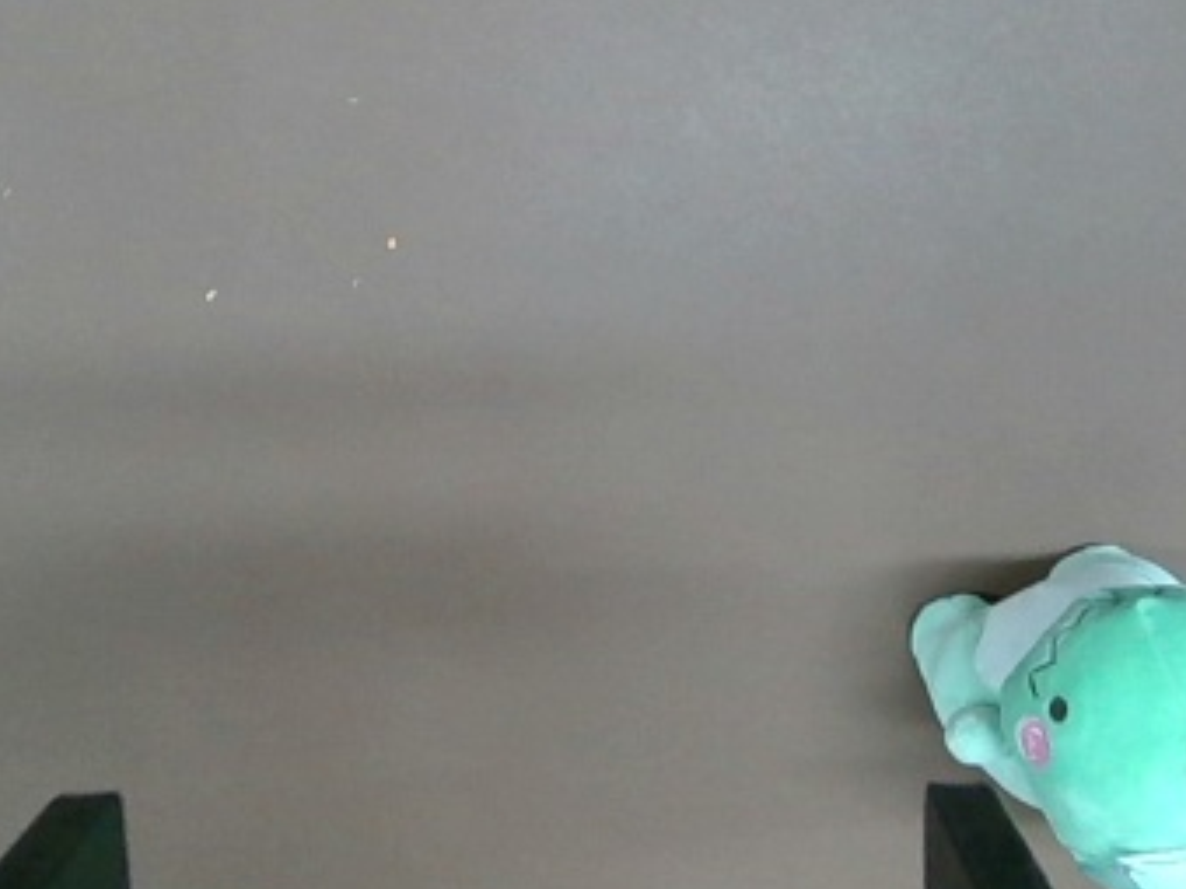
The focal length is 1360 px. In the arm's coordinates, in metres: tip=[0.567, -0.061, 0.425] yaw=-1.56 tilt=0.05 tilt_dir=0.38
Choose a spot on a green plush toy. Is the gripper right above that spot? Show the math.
Green plush toy: at (1124, 698)
Going straight down, the gripper lands at: (601, 388)
Offset right in the image ≈ 0.168 m
Offset up in the image ≈ -0.081 m
Image right, in the arm's axes = (cos(yaw), sin(yaw)) = (cos(-1.56), sin(-1.56)) = (0.011, -1.000)
Image up, in the arm's axes = (-sin(yaw), cos(yaw)) = (1.000, 0.011)
Move = offset right * image right + offset up * image up = 0.168 * (0.011, -1.000) + (-0.081) * (1.000, 0.011) = (-0.079, -0.169) m
New position = tip + move = (0.567, -0.061) + (-0.079, -0.169) = (0.488, -0.230) m
Distance to move = sqrt((-0.079)^2 + (-0.169)^2) = 0.187 m
Lined up (within 0.02 m)? 0.187 >= 0.02, so no
